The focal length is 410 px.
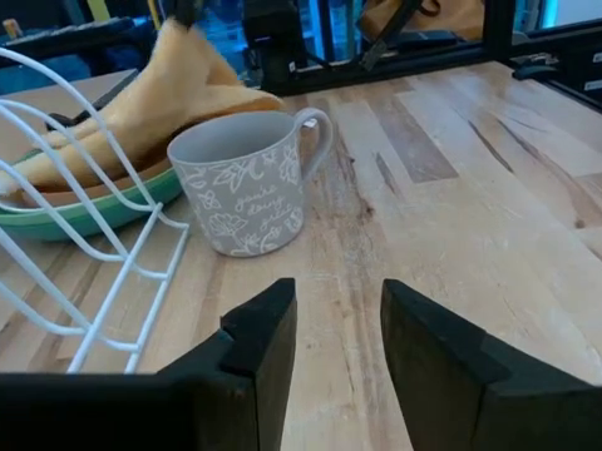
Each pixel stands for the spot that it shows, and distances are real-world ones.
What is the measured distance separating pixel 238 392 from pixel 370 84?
67.0cm

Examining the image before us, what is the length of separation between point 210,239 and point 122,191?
0.109 m

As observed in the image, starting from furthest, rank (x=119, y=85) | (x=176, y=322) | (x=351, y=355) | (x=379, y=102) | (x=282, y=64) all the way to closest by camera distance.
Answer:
1. (x=119, y=85)
2. (x=282, y=64)
3. (x=379, y=102)
4. (x=176, y=322)
5. (x=351, y=355)

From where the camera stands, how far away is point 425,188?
380 mm

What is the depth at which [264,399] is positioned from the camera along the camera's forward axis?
6.5 centimetres

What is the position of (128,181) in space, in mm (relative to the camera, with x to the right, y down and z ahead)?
(-168, -43, 390)

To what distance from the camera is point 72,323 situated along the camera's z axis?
30.6cm

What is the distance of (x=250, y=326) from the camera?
0.252 feet

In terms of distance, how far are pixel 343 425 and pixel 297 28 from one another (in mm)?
610

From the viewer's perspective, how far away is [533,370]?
6.2 centimetres

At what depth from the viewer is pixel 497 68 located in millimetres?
624

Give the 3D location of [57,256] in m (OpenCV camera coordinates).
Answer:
(-0.241, 0.030, 0.392)

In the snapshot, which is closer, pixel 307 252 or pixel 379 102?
pixel 307 252

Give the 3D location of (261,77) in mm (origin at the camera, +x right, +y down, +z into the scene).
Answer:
(-71, -266, 726)

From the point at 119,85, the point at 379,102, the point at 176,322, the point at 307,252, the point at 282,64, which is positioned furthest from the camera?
the point at 119,85

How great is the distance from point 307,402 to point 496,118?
0.407m

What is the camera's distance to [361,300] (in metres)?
0.279

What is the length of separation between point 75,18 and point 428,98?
83.64 inches

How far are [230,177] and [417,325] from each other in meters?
0.226

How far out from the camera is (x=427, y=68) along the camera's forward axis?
668 mm

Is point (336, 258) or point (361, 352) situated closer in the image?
point (361, 352)

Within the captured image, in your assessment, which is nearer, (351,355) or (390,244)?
(351,355)

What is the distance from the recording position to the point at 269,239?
1.079 feet
